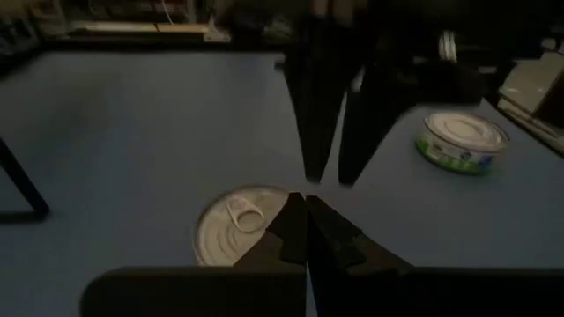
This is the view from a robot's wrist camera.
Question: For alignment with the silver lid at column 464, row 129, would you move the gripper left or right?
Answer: right

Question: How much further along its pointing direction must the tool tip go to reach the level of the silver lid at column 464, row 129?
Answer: 8.0in

